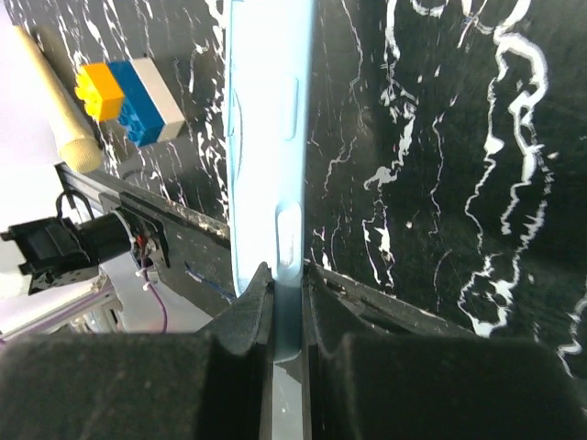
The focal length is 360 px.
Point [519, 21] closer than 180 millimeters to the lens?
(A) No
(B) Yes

(B) Yes

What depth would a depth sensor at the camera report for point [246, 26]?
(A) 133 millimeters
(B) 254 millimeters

(A) 133 millimeters

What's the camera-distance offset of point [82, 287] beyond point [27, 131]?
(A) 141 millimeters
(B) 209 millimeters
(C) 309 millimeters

(A) 141 millimeters

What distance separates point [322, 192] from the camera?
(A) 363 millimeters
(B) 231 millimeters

(B) 231 millimeters

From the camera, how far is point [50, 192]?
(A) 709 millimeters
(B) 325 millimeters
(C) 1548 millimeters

(A) 709 millimeters

